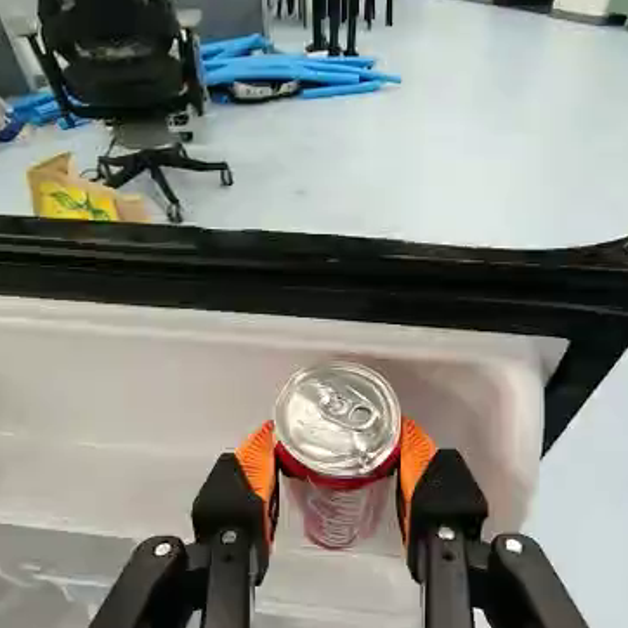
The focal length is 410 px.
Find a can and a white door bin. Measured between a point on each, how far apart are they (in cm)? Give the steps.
Can: at (339, 415), depth ~ 17.7 cm
White door bin: at (61, 429), depth ~ 29.2 cm
Offset in the image plane ~ 19.7 cm
Depth offset = 29.2 - 17.7 = 11.5 cm
Straight-line distance = sqrt(offset in the image plane**2 + depth offset**2) = sqrt(19.7**2 + 11.5**2) = 22.8 cm
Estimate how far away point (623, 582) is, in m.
0.840
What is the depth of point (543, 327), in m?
0.186
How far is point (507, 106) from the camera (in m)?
2.828
